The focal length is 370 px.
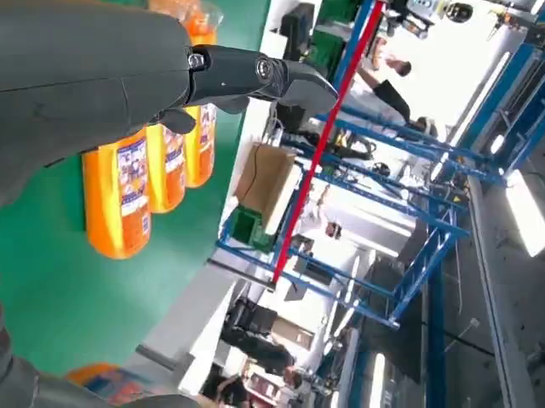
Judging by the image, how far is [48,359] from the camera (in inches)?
21.30

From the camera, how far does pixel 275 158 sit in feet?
3.98

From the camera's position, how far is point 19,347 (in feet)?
1.50

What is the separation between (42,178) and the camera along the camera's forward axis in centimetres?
38.5
